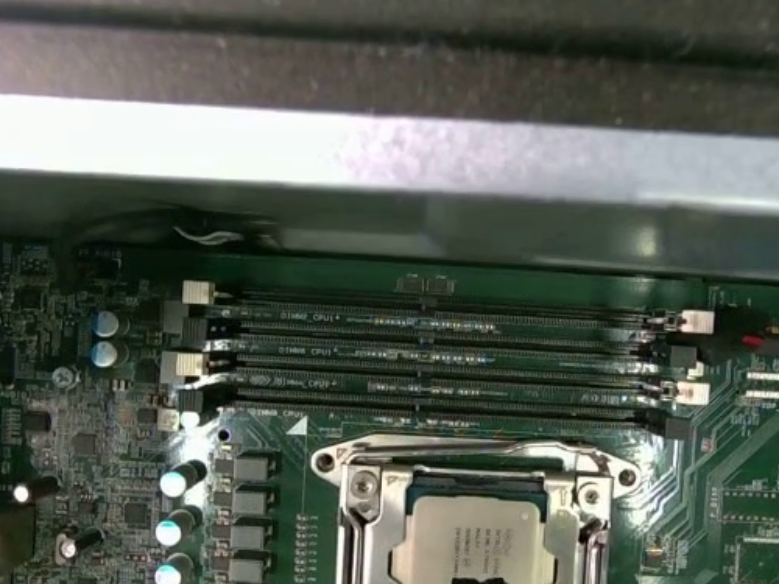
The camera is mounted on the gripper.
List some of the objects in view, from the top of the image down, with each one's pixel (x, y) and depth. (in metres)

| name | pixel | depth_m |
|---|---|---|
| cylindrical capacitor | [106, 324] | 0.182 |
| cylindrical capacitor | [105, 354] | 0.182 |
| cylindrical capacitor | [183, 477] | 0.182 |
| cylindrical capacitor | [39, 488] | 0.183 |
| cylindrical capacitor | [179, 524] | 0.184 |
| cylindrical capacitor | [72, 545] | 0.179 |

